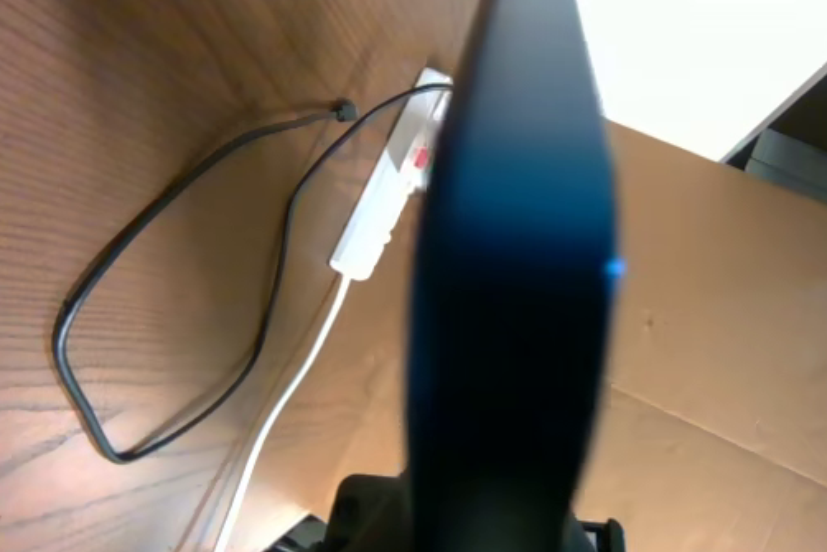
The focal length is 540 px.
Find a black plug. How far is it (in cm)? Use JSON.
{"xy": [345, 109], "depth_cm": 38.8}
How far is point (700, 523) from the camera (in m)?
0.82
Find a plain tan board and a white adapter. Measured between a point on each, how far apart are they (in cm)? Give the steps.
Plain tan board: pixel (784, 315), depth: about 83.2 cm
White adapter: pixel (397, 178), depth: about 48.5 cm
Difference in the image plane: about 56.7 cm
Depth difference = 83.2 - 48.5 = 34.7 cm
Straight-line distance = sqrt(difference in the image plane^2 + depth difference^2) = sqrt(56.7^2 + 34.7^2) = 66.5 cm
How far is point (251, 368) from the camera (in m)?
0.43
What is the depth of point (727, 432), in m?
0.83
